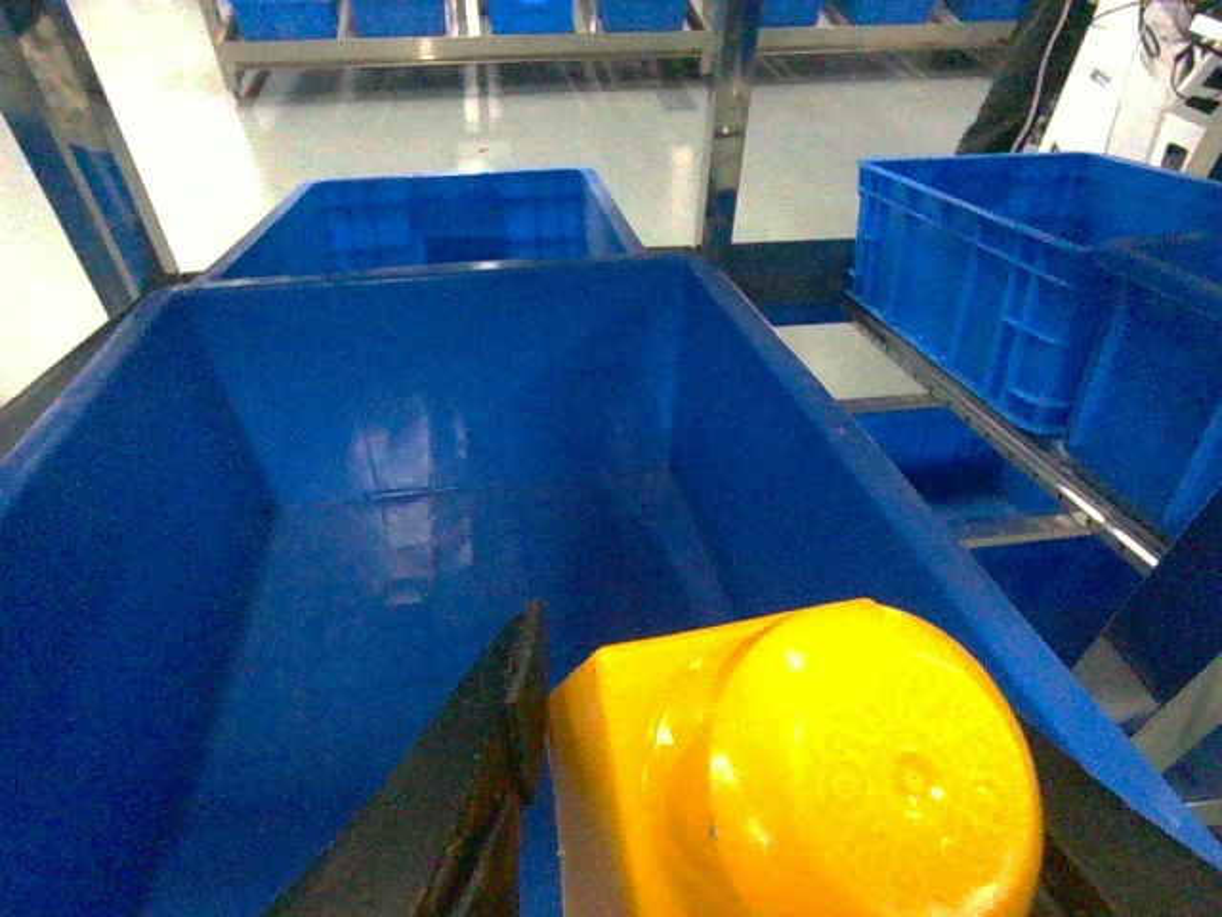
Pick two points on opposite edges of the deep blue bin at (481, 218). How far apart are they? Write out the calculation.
Real size: about 33.1 cm
Opposite edges: (250, 232), (620, 210)
Apparent size = sqrt((620 - 250)^2 + (232 - 210)^2) = 371 px
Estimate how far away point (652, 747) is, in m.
0.075
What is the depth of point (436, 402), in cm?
55.4
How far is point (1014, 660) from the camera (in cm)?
22.6
